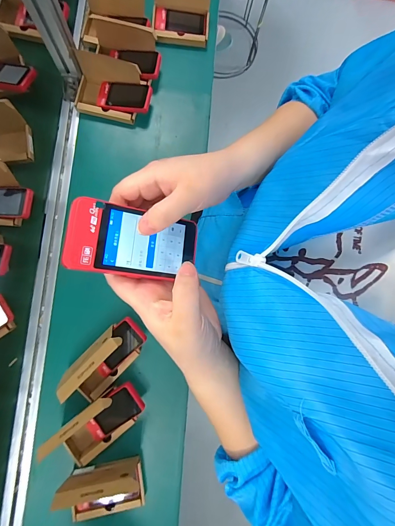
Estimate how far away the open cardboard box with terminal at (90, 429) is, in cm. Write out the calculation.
Edge pixels: (39, 462), (131, 383)
Actual size ≈ 22.6 cm
Size in pixels = √((131 - 39)² + (462 - 383)²) = 121 px
Focal length ≈ 310 px
Depth = focal length · actual size / size in pixels = 310 · 22.6 / 121 = 57.9 cm
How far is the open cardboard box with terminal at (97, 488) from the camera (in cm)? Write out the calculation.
Edge pixels: (51, 503), (143, 480)
Actual size ≈ 17.1 cm
Size in pixels = √((143 - 51)² + (503 - 480)²) = 95 px
Depth = focal length · actual size / size in pixels = 310 · 17.1 / 95 = 55.8 cm
